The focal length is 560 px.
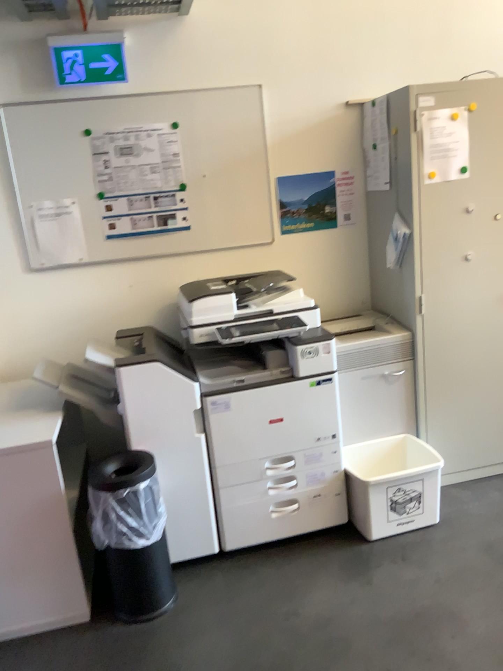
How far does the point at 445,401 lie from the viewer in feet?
8.93

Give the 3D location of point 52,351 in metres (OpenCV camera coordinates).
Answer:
(-0.98, 0.11, 2.75)

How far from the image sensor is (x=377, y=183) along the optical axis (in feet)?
8.79

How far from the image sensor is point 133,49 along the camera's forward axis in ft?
8.28

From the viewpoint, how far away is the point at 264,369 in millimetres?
2371

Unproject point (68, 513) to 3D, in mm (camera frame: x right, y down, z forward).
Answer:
(-765, 779, 2336)

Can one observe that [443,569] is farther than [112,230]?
No

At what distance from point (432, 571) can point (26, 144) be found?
2.52 metres

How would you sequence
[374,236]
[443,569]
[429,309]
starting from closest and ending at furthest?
[443,569]
[429,309]
[374,236]

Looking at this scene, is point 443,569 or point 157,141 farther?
point 157,141

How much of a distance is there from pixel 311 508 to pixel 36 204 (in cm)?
187

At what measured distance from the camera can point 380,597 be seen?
2.11m

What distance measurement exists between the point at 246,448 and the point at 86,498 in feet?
2.16

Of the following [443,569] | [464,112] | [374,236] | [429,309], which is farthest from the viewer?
[374,236]

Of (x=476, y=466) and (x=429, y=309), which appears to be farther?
(x=476, y=466)

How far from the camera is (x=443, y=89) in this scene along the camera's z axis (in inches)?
93.2

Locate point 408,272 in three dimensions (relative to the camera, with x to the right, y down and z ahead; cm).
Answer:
(72, -25, 251)

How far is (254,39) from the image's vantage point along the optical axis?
104 inches

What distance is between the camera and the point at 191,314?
2357 millimetres

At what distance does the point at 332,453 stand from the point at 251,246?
43.7 inches

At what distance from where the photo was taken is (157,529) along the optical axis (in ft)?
7.14

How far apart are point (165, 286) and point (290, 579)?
1477 mm

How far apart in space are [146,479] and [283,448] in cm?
60
